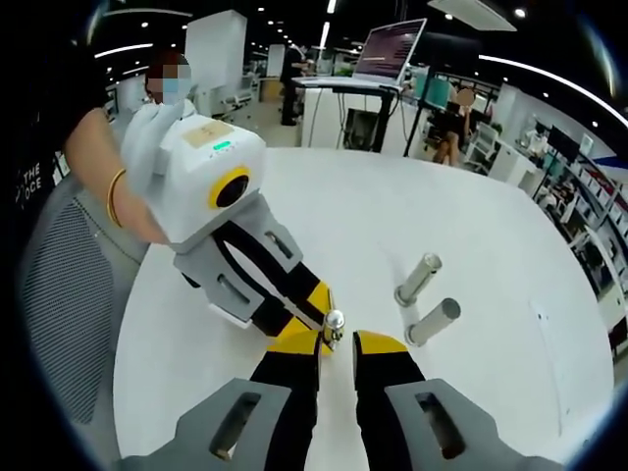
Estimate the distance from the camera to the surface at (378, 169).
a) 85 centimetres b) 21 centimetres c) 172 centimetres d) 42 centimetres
d)
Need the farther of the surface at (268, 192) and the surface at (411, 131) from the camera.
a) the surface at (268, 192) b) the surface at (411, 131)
b)
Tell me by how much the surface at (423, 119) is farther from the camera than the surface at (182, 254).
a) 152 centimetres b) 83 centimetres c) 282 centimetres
a)
